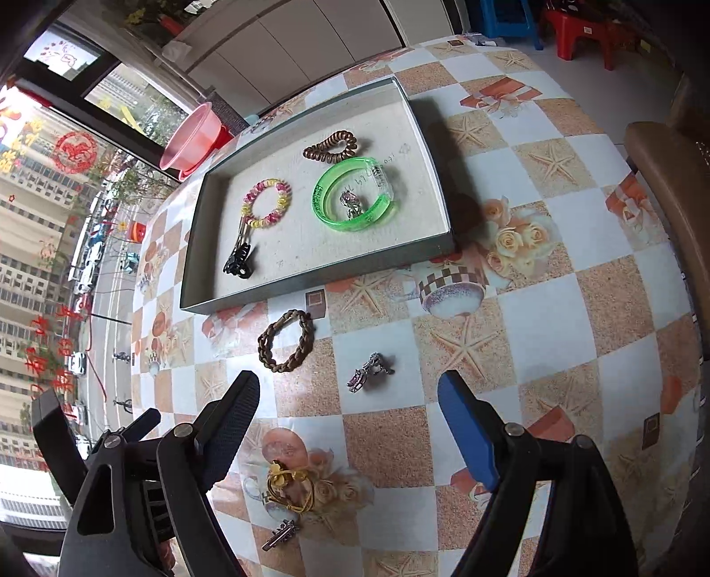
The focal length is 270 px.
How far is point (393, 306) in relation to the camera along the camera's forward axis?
20.4 centimetres

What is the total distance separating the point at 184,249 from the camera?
369 millimetres

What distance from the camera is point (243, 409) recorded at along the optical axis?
0.096 m

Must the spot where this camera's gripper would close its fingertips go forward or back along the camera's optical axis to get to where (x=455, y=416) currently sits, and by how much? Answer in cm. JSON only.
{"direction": "back", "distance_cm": 3.7}

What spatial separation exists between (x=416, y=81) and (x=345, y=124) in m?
0.110

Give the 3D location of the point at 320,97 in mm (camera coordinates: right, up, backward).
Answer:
(-39, 291, -305)

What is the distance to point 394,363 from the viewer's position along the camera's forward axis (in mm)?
194

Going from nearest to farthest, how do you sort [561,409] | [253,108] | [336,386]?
[561,409], [336,386], [253,108]

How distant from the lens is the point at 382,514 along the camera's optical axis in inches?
6.52

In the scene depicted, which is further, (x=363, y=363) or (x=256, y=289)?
(x=256, y=289)

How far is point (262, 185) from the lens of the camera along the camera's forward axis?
0.963 ft

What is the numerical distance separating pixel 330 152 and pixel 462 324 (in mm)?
223

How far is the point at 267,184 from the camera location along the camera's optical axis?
0.290m

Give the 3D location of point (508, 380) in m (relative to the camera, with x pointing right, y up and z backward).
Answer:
(0.108, -0.051, -0.155)

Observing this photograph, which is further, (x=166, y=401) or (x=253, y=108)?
(x=253, y=108)

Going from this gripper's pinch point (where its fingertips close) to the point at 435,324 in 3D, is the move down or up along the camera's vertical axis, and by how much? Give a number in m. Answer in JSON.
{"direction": "up", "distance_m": 0.022}

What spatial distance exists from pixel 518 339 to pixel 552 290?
0.146 feet

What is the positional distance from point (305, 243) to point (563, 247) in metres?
0.222

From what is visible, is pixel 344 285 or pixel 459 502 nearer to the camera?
pixel 459 502

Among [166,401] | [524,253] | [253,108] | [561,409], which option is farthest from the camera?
[253,108]

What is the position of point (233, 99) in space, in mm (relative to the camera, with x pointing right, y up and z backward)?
(-689, 1230, -1201)

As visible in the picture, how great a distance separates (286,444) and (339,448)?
0.176ft

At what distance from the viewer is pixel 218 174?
33.5 cm

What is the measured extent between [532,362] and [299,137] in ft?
1.125

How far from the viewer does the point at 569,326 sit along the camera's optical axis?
0.142 m

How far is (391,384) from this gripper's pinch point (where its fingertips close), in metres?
0.072

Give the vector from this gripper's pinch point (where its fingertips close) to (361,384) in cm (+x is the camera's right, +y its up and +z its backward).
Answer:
(0.9, -2.1, -5.8)
